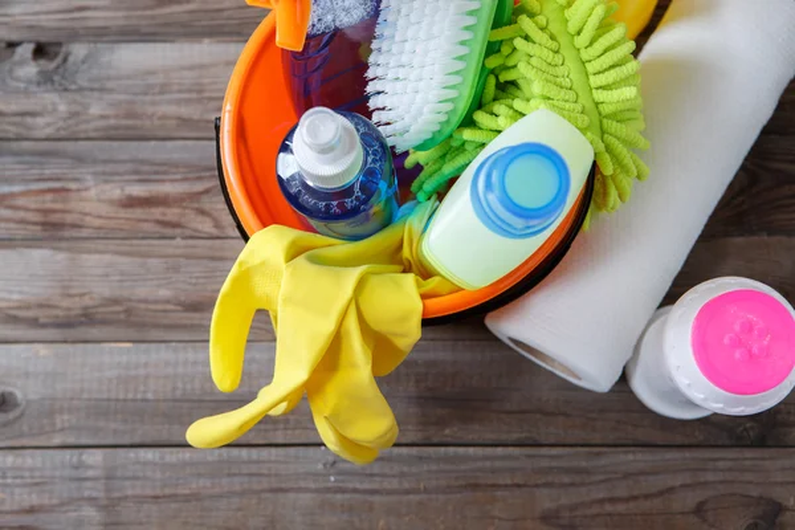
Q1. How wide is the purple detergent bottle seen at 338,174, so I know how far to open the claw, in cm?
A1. I'd estimate 7.5 cm.

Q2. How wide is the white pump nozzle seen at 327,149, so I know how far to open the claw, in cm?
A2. I'd estimate 4.1 cm.

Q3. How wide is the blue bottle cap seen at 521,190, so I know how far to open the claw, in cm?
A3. I'd estimate 6.2 cm.

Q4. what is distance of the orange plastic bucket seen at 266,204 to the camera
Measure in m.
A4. It's 0.816 m away.

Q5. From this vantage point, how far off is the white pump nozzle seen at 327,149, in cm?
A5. I'd estimate 69.5 cm.

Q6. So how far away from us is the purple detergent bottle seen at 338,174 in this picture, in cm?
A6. It's 70.9 cm away.

